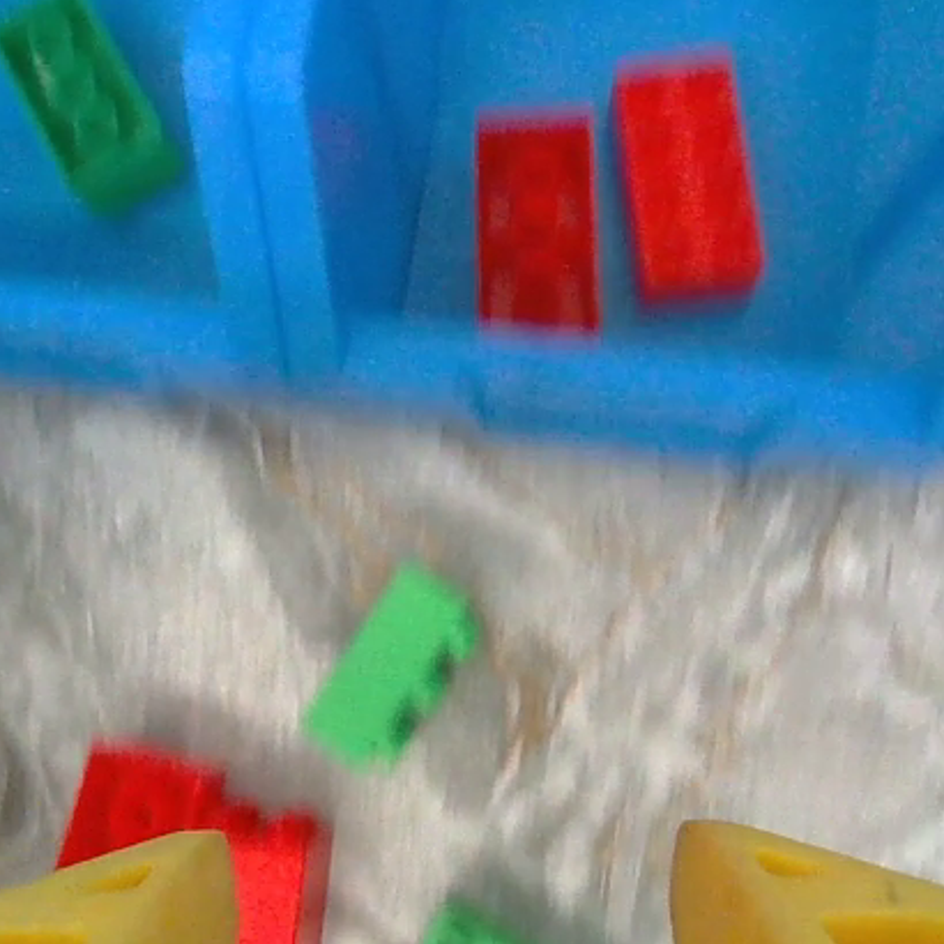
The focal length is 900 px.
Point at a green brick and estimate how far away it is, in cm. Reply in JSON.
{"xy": [116, 160], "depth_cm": 25.5}
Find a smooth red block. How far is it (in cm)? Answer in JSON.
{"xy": [680, 127], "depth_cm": 24.3}
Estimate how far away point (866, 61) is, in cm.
26.0
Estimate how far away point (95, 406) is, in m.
0.270
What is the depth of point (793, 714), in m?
0.236
